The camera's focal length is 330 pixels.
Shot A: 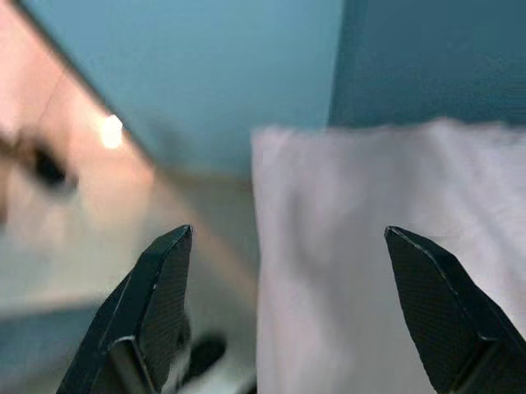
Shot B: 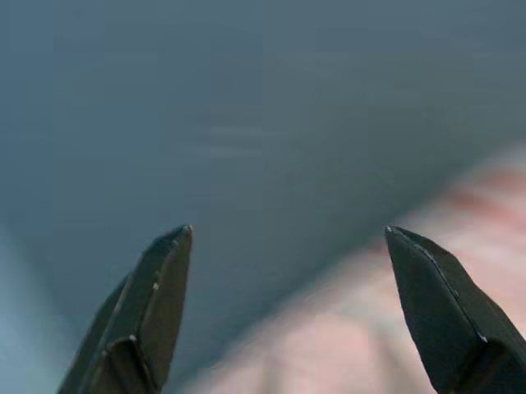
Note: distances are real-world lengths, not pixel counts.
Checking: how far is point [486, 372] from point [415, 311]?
2.2 centimetres.
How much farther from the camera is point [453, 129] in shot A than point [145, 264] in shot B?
17.2 centimetres.
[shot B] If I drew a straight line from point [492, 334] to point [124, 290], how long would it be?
7.7 centimetres.
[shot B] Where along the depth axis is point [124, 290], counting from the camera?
7.4 centimetres.
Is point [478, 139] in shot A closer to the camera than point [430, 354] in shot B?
Nope.
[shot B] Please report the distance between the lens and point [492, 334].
6.5 centimetres.
